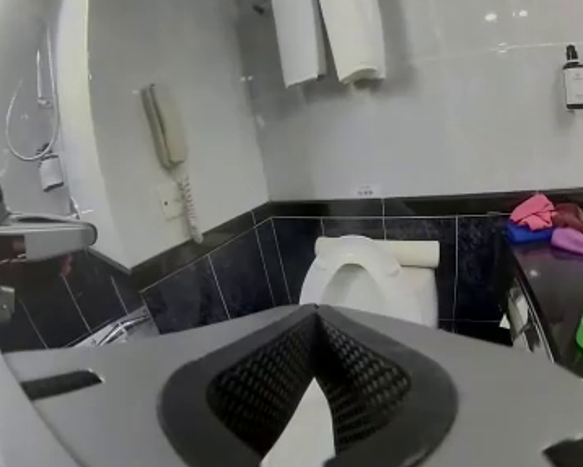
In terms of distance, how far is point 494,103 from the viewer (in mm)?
455

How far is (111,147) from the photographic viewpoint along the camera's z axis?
0.481m

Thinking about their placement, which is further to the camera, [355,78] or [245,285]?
[245,285]

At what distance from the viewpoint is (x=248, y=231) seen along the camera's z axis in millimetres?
903

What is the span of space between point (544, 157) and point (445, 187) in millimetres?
300

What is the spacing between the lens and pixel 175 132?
55.2 centimetres

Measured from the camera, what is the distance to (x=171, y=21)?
1.691 feet

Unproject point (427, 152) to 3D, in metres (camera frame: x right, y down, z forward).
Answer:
(0.389, -0.220, 0.608)

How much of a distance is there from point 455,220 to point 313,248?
51.8 centimetres

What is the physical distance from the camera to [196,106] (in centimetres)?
65.4

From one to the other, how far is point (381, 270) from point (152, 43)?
0.854m

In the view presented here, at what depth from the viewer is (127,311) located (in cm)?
74.4

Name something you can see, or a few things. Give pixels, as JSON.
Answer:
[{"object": "dark counter", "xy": [544, 303]}]

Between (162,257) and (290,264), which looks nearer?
(162,257)

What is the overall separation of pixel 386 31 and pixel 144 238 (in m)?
0.868

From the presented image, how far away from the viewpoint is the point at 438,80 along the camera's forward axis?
0.505 meters

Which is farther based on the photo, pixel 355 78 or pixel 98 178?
pixel 355 78

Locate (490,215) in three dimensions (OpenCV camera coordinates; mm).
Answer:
(573, -25, 583)
